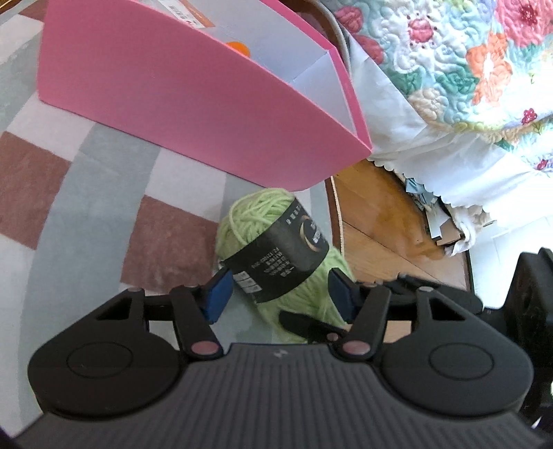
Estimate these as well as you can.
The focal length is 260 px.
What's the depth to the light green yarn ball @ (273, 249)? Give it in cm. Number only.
14.6
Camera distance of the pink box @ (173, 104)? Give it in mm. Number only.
152
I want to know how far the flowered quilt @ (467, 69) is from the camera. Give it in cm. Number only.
25.4
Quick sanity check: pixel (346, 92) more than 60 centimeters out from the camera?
no
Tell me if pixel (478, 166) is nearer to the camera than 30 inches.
yes
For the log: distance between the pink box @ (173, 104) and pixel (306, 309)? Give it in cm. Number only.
16.1
